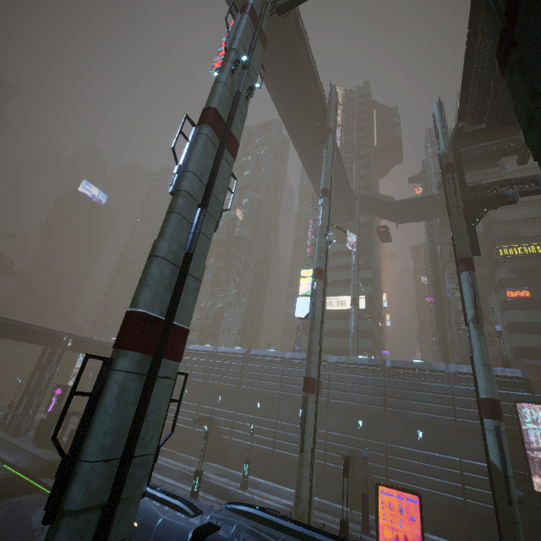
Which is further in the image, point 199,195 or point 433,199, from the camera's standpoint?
point 433,199

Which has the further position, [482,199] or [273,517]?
[482,199]

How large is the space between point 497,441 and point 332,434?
17717 millimetres

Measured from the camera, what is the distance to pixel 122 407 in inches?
276

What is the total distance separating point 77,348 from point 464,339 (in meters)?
53.0

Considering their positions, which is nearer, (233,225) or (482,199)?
(482,199)

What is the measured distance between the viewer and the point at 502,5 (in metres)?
7.80

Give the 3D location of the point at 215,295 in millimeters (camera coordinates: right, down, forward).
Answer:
(-13228, 6050, 65625)

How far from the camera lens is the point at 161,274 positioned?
27.7 feet

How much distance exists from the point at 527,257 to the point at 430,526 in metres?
34.2

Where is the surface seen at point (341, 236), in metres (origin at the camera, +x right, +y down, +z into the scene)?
(13.94, -6.68, 52.78)

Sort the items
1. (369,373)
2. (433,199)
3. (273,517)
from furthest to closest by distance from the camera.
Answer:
1. (433,199)
2. (369,373)
3. (273,517)

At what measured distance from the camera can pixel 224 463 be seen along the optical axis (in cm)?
3275

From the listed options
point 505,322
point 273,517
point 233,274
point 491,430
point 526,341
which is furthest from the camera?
point 233,274

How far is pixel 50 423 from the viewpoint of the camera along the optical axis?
29.7 metres

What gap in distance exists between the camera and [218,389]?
37.3m

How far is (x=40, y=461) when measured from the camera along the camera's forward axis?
25750 millimetres

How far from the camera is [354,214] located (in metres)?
42.7

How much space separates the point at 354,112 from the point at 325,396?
217 feet

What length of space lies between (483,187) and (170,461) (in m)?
41.9

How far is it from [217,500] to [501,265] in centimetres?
4406

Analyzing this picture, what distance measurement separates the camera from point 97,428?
21.5 feet

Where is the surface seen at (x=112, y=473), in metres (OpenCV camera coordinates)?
(-3.90, 5.03, 6.70)
